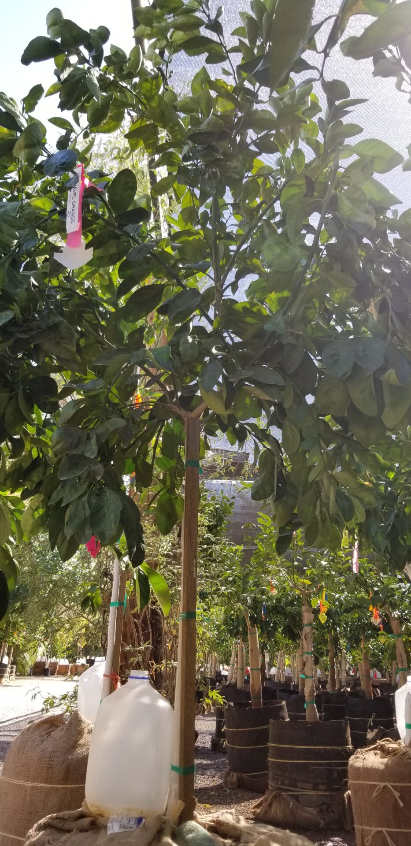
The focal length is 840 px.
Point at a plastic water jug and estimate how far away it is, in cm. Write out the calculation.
Position in the image: (131, 751)
Endpoints: (123, 814), (141, 670)
Span in pixels = √((141 − 123)² + (814 − 670)²) = 145 px
Physical span ≈ 24.4 cm
Distance from the camera = focal length × physical span / span in pixels = 840 × 24.4 / 145 = 141.4 cm
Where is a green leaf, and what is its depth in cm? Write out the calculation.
Position in the image: (159, 588)
Endpoints: (146, 563), (169, 613)
Span in pixels = √((169 − 146)² + (613 − 563)²) = 55 px
Physical span ≈ 11.6 cm
Distance from the camera = focal length × physical span / span in pixels = 840 × 11.6 / 55 = 177.2 cm
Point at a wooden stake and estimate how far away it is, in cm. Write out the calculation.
Position in the image: (188, 633)
Endpoints: (181, 819), (191, 416)
Span in pixels = √((191 − 181)² + (819 − 416)²) = 403 px
Physical span ≈ 71.0 cm
Distance from the camera = focal length × physical span / span in pixels = 840 × 71.0 / 403 = 148.0 cm
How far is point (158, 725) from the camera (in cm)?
145.5
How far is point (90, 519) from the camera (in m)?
1.281
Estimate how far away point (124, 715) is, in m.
1.448
